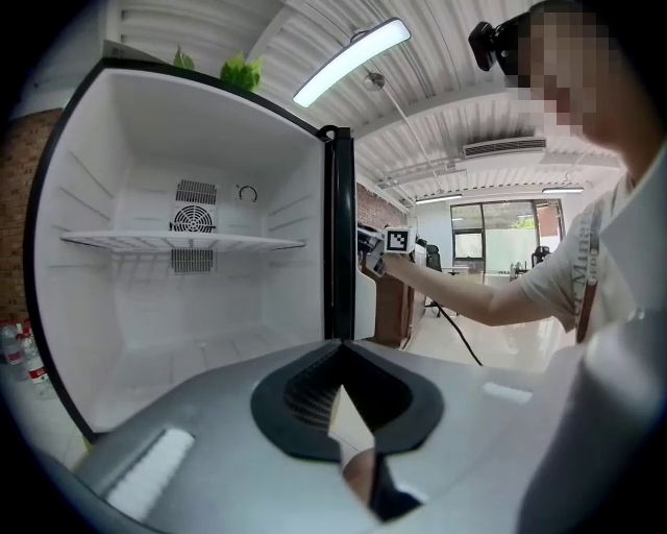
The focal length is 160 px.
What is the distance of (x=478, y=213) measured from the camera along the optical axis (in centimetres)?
322.6

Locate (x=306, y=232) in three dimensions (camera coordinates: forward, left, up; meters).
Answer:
(0.286, 0.056, 0.062)

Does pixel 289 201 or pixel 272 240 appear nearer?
pixel 272 240

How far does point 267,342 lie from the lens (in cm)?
31.6

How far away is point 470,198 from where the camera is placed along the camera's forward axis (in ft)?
10.811

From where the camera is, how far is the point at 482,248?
127.91 inches

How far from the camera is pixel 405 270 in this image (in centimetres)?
41.8

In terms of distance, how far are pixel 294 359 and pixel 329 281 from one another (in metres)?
0.201

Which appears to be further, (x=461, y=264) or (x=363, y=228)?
(x=461, y=264)

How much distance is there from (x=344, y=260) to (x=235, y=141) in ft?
0.968

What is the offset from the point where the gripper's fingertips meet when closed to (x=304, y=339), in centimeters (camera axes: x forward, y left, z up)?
(19.3, 7.5, -9.9)

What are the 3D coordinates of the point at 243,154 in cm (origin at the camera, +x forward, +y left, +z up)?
(25.3, 19.0, 22.4)

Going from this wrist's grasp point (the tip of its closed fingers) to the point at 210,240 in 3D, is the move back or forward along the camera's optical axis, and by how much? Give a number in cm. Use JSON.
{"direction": "forward", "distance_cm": 7.0}

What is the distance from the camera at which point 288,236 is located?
320mm

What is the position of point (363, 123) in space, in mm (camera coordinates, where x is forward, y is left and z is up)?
(1854, -384, 2107)

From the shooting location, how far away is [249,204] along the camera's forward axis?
0.350 meters

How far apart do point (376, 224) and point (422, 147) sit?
1820 millimetres

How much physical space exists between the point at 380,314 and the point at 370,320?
1.095 m

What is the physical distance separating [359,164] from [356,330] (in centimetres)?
348.1

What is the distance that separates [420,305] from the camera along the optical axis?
177.3 centimetres

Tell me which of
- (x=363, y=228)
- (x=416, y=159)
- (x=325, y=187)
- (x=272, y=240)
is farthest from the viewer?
(x=416, y=159)

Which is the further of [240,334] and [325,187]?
[240,334]

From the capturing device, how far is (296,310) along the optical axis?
0.314m

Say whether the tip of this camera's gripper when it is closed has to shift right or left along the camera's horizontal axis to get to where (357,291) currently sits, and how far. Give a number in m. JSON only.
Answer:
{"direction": "right", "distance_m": 0.030}

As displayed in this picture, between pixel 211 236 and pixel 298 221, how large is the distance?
16.4 cm

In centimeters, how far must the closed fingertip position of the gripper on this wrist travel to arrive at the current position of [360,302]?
18.0

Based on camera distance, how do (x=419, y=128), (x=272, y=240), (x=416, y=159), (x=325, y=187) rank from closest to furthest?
(x=272, y=240)
(x=325, y=187)
(x=419, y=128)
(x=416, y=159)
